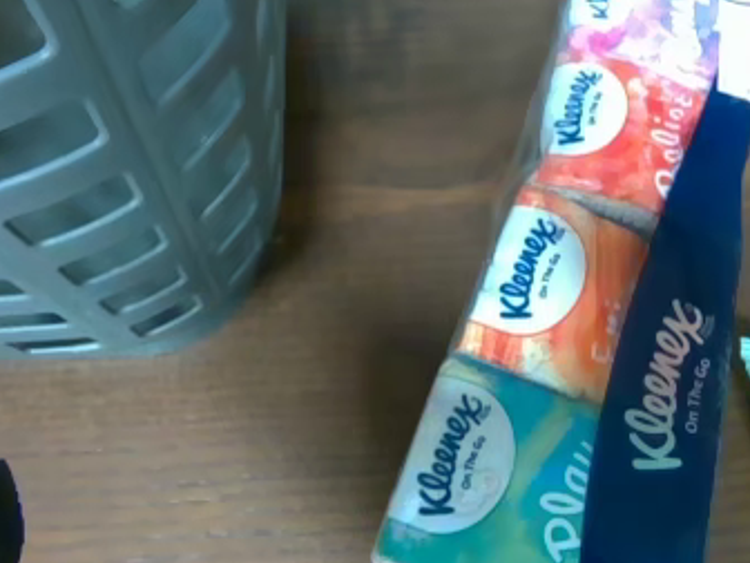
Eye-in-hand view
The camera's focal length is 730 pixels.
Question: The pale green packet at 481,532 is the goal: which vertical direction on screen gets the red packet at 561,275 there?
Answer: down

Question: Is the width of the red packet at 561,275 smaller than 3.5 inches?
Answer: yes

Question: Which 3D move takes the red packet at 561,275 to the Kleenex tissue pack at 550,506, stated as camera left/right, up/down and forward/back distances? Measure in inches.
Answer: left by 0.3 inches / down by 2.1 inches / back by 0.9 inches

